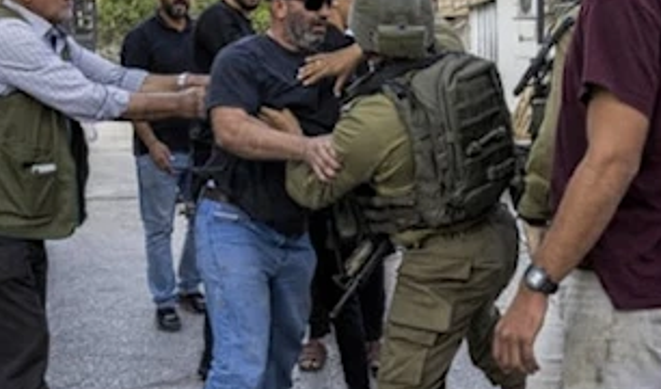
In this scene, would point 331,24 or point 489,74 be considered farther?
point 331,24

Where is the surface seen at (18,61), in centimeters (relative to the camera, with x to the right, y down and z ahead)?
(-96, -41, 337)

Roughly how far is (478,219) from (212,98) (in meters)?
0.94

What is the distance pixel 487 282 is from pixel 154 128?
305 cm

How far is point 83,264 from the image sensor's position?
7400 millimetres

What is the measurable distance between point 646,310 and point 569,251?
0.25 metres

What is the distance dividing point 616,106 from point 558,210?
0.86 feet

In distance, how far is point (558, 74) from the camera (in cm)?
270

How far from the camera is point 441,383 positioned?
10.4ft

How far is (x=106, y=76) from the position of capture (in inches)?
156

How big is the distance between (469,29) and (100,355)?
53.5 ft

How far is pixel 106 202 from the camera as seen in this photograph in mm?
10298

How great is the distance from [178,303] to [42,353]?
248cm

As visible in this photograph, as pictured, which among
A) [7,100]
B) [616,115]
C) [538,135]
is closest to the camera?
[616,115]

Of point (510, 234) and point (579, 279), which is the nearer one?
point (579, 279)

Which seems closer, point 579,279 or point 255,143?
point 579,279

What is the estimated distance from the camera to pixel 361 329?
4243 millimetres

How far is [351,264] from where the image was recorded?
3481 millimetres

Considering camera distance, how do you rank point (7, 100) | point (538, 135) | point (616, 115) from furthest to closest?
1. point (7, 100)
2. point (538, 135)
3. point (616, 115)

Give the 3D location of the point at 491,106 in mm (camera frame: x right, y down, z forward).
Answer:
(472, -257, 3085)

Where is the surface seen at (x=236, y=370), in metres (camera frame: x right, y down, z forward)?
(-0.30, 0.57, 3.50)

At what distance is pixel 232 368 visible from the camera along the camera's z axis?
3.50 meters

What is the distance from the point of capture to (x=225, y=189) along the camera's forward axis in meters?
3.57
